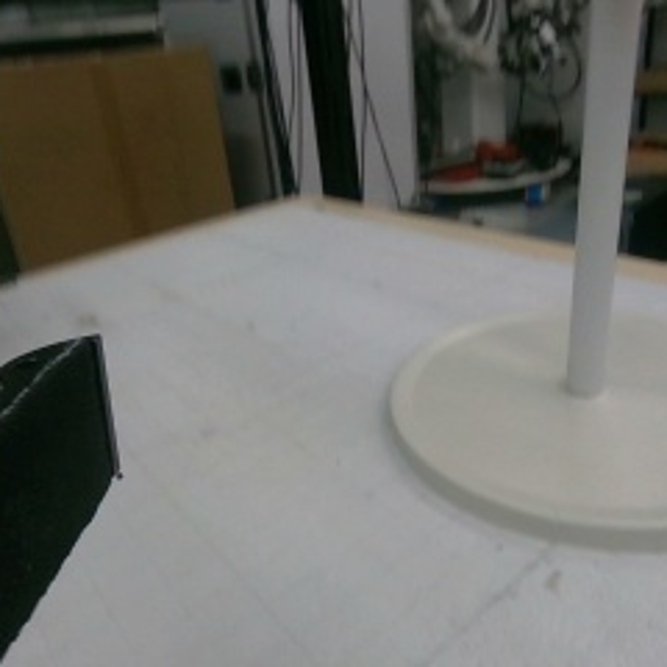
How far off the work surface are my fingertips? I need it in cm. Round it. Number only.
14
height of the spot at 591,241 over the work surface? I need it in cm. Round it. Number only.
9
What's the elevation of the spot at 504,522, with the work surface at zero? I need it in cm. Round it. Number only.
0
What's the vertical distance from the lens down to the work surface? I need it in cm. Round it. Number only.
19
